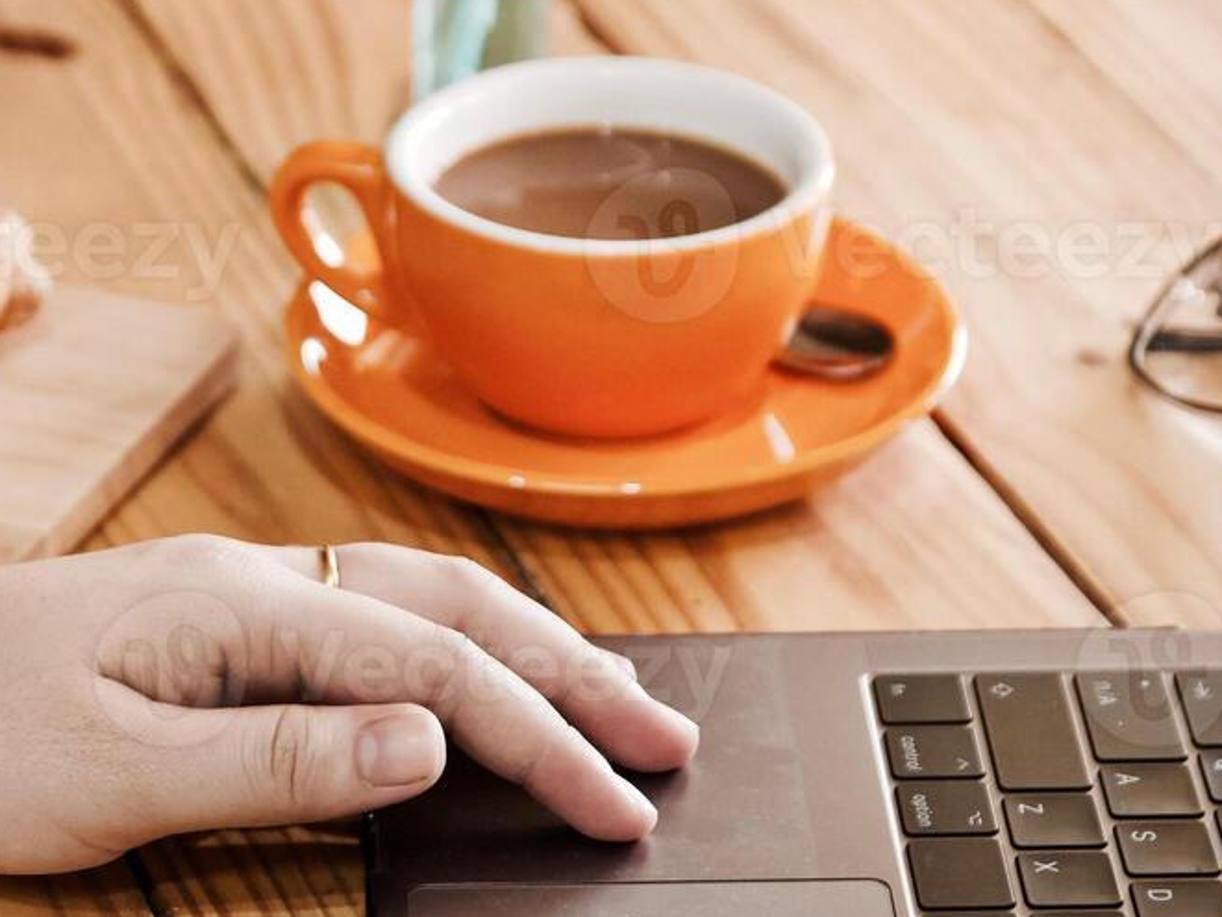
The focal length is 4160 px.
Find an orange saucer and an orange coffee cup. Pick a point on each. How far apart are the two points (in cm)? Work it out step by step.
Orange saucer: pixel (647, 467), depth ≈ 89.6 cm
Orange coffee cup: pixel (576, 288), depth ≈ 87.7 cm
Difference in the image plane ≈ 4.2 cm
Depth difference = 89.6 − 87.7 = 1.9 cm
Straight-line distance = √(difference in the image plane² + depth difference²) = √(4.2² + 1.9²) = 4.6 cm
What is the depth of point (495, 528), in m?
0.90
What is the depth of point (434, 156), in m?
0.92
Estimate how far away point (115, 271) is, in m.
0.99
